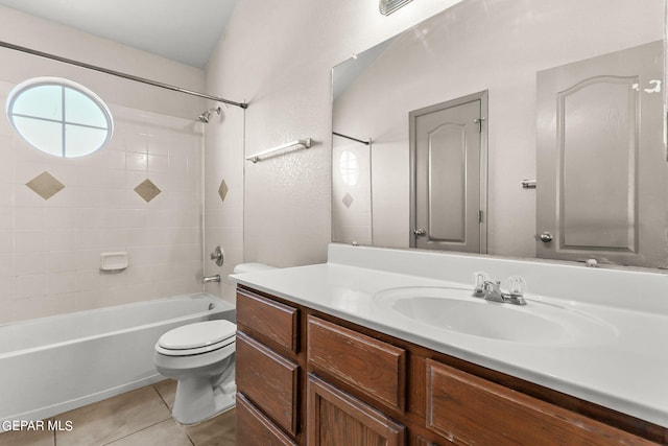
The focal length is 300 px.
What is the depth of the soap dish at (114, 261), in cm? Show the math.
Edge pixels: (100, 261), (128, 261)
True size ≈ 22.6 cm
Size in pixels = 128 − 100 = 28 px
Depth = focal length × true size / size in pixels = 300 × 22.6 / 28 = 242.1 cm
